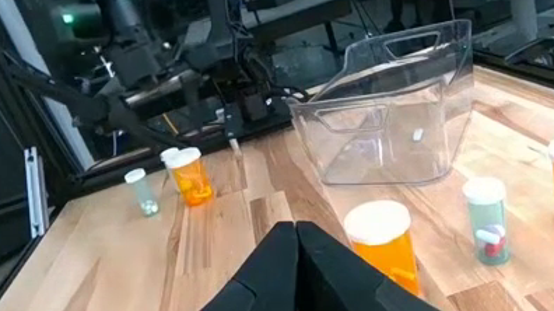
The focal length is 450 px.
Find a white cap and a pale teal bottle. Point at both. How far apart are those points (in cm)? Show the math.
White cap: at (377, 222), depth ~ 31.8 cm
Pale teal bottle: at (486, 188), depth ~ 31.9 cm
Offset across the image ~ 8.1 cm
Depth offset = 31.9 - 31.8 = 0.1 cm
Total distance = sqrt(offset across the image**2 + depth offset**2) = sqrt(8.1**2 + 0.1**2) = 8.1 cm
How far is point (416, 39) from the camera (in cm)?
63.4
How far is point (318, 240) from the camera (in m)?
0.09
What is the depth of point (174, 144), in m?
0.75
